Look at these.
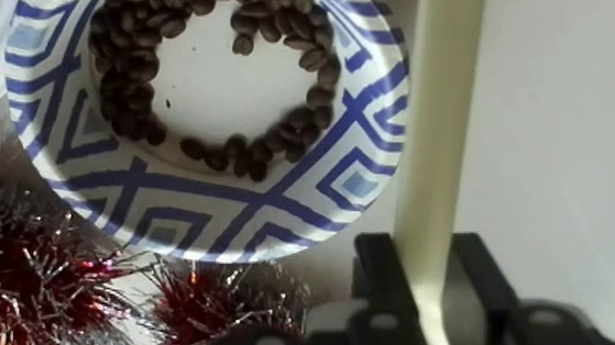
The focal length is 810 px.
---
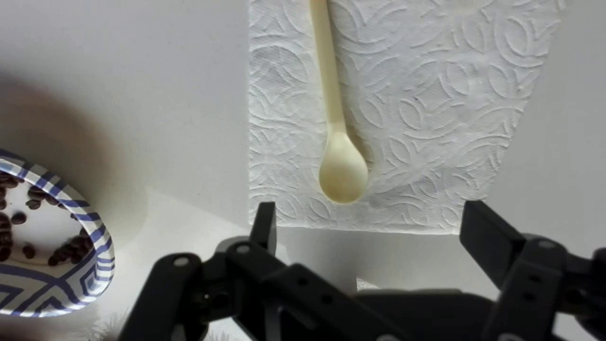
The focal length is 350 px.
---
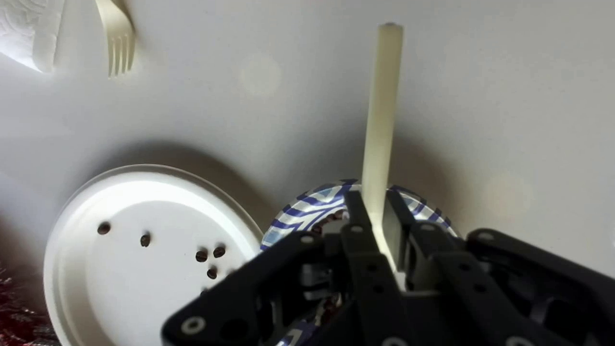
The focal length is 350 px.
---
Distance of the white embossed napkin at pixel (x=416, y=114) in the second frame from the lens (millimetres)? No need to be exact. 233 millimetres
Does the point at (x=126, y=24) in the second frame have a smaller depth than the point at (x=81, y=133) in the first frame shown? yes
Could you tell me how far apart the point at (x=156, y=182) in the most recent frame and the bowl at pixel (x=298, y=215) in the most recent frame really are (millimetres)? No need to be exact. 128 millimetres
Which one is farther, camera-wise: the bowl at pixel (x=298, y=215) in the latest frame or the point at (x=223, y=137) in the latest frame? the point at (x=223, y=137) in the latest frame
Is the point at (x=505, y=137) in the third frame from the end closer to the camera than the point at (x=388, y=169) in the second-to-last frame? no
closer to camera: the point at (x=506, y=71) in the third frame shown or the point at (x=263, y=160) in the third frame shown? the point at (x=506, y=71) in the third frame shown
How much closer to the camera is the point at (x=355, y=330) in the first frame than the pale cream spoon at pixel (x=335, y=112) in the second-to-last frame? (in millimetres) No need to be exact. 99 millimetres
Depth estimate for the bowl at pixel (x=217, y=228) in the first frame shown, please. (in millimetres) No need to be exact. 340 millimetres
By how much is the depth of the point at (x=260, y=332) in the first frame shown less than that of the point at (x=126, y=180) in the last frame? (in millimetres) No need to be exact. 165 millimetres
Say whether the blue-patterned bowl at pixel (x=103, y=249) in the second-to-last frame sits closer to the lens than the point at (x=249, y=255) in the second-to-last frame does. no
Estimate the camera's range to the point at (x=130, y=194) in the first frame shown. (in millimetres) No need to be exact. 332 millimetres
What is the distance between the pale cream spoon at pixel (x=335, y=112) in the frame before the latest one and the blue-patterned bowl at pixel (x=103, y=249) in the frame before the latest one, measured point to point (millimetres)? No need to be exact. 189 millimetres
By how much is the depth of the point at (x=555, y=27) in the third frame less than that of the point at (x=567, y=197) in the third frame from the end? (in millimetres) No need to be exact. 143 millimetres
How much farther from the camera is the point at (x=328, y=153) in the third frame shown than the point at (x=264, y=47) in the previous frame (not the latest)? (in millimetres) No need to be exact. 57 millimetres
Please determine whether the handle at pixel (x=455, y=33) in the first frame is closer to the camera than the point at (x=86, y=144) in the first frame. yes
